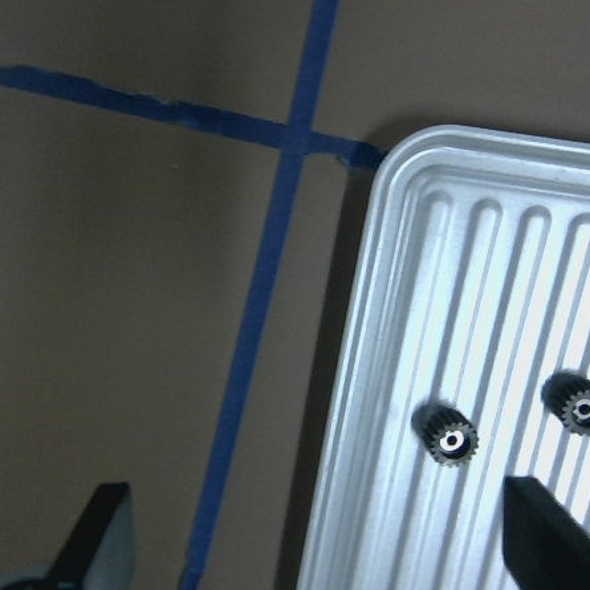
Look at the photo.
1. Would the horizontal pixel coordinate of the centre be smaller than that of the ribbed metal tray at pixel column 523, row 257?
(A) no
(B) yes
B
2. Would a person facing the camera need to reach to their left to get the ribbed metal tray at pixel column 523, row 257?
(A) yes
(B) no
A
